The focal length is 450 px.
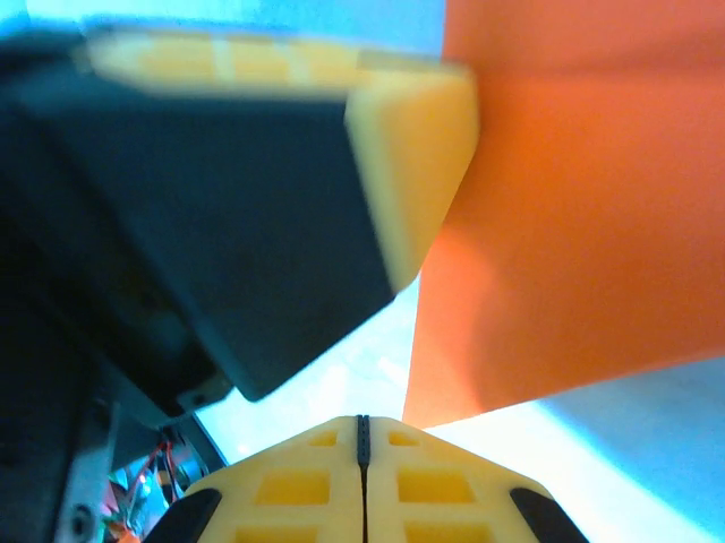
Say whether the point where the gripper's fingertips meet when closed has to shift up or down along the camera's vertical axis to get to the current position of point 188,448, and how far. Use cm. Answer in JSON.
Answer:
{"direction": "down", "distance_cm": 9.3}

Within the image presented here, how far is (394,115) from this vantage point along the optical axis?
0.060 metres

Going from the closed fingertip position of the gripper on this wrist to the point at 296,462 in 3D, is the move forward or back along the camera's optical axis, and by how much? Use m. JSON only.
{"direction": "back", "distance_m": 0.022}

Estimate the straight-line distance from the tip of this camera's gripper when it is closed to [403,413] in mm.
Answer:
43

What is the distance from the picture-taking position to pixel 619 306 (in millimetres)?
79

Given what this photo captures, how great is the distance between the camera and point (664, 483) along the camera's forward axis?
81mm

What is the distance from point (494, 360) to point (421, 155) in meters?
0.056

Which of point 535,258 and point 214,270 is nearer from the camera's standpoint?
point 214,270

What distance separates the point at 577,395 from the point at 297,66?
0.082 m

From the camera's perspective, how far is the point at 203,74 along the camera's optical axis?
0.202ft

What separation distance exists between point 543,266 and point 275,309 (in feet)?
0.175

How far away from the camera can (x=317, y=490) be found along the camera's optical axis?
69mm

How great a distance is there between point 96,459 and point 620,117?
4.02 inches

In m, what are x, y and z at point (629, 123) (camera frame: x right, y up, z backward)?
(0.044, 0.024, -0.071)

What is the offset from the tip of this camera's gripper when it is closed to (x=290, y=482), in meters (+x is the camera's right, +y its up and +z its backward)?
(-0.012, 0.002, 0.022)

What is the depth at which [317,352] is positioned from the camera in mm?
79

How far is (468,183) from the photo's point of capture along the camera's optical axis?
3.80 inches

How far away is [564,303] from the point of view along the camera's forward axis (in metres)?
0.087

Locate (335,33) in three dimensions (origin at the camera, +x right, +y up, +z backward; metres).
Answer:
(-0.006, 0.062, -0.115)

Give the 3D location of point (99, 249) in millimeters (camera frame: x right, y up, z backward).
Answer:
(-35, 3, -60)

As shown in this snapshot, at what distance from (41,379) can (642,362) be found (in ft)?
0.316

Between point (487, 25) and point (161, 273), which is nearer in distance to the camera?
point (161, 273)

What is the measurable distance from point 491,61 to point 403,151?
0.037 metres

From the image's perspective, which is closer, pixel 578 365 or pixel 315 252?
pixel 315 252

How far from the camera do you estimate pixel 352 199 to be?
0.064m
